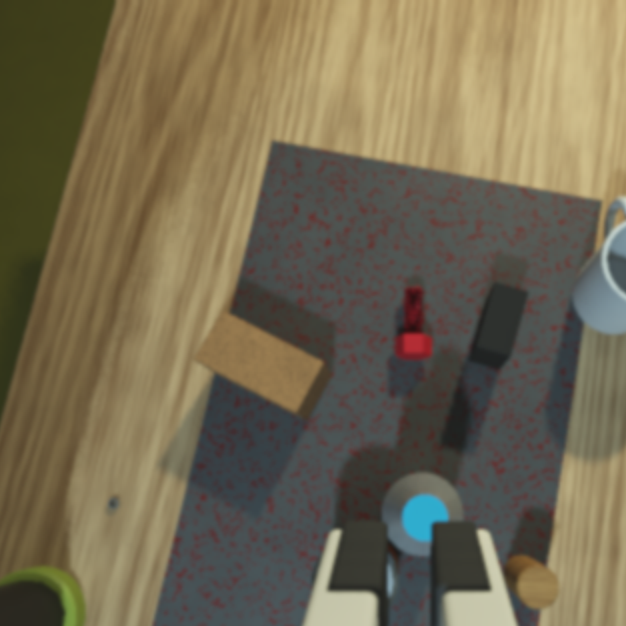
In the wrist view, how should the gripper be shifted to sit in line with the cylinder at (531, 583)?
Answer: Right by 10.2 cm; down by 19.6 cm.
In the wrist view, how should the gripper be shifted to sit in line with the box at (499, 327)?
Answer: Right by 8.2 cm; up by 0.7 cm.
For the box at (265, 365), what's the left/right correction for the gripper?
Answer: Left by 12.8 cm.
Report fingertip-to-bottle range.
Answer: Roughly 27.6 cm.
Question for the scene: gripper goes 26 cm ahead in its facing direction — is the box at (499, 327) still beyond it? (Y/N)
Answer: Y.
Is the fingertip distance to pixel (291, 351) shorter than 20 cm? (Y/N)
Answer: N.
